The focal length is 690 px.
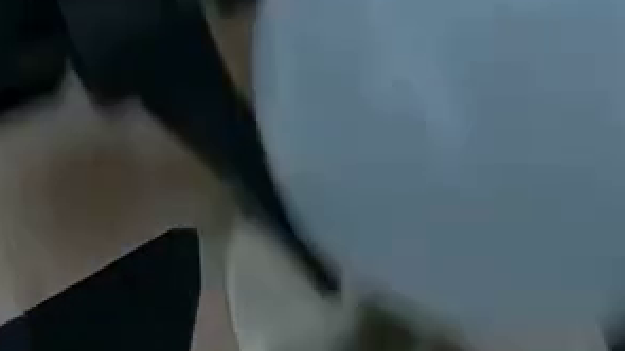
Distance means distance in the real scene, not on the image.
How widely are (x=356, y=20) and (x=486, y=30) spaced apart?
12 millimetres

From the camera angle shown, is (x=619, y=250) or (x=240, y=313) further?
(x=240, y=313)

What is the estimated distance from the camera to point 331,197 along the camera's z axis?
7.0 centimetres

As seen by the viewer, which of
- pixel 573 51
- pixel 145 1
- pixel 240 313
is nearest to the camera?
pixel 573 51

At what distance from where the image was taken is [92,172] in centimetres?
21.3

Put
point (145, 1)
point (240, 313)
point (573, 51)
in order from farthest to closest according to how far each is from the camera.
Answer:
point (240, 313), point (145, 1), point (573, 51)

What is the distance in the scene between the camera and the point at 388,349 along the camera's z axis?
19.0 centimetres

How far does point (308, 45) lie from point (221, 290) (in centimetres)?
14.1

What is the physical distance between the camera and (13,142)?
0.712 ft

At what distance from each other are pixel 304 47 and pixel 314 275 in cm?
11.7

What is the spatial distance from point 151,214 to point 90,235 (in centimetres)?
1.9

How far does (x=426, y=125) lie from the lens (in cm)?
6.5

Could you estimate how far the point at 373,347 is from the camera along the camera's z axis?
0.625 feet

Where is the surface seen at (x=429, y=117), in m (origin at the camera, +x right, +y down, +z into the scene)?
(0.011, -0.006, 0.065)

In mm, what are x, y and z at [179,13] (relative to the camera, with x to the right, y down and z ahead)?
(-29, -36, 150)

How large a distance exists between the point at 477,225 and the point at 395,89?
1.5 centimetres

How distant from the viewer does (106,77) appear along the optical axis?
0.15 meters

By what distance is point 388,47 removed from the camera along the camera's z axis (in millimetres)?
65

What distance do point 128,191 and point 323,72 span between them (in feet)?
0.50

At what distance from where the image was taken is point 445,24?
6.3cm

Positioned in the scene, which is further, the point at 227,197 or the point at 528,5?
the point at 227,197

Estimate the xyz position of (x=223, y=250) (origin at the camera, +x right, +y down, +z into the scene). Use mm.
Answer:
(-26, 21, 202)

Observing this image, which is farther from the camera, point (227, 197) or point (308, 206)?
point (227, 197)
